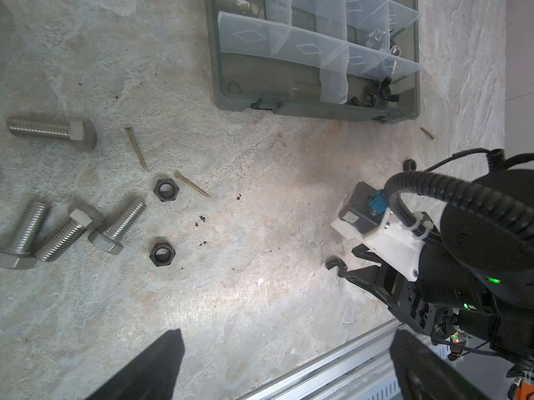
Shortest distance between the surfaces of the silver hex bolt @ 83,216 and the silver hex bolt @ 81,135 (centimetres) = 3.9
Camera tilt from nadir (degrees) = 22
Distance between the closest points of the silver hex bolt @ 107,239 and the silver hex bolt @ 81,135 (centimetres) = 4.8
